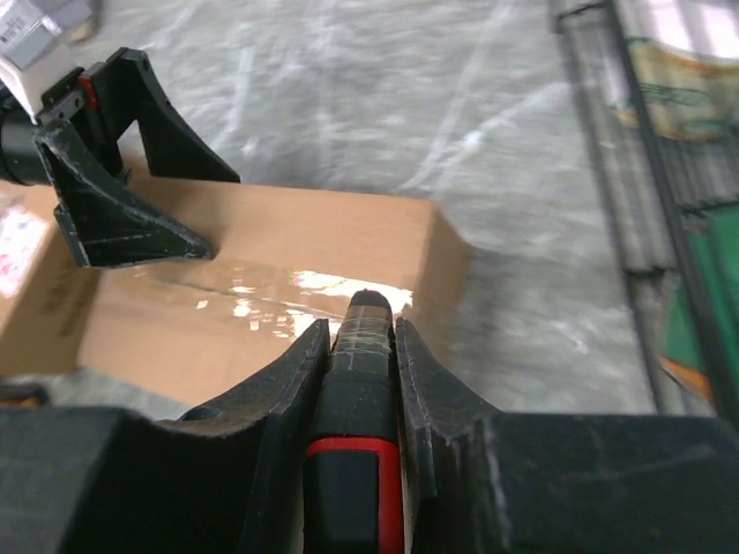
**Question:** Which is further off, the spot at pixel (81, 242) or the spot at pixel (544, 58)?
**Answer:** the spot at pixel (544, 58)

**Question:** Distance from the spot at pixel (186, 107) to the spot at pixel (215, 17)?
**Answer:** 11.6 cm

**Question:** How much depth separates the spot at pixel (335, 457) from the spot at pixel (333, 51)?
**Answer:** 36.5 cm

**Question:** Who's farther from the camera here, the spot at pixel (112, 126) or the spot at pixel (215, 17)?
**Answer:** the spot at pixel (215, 17)

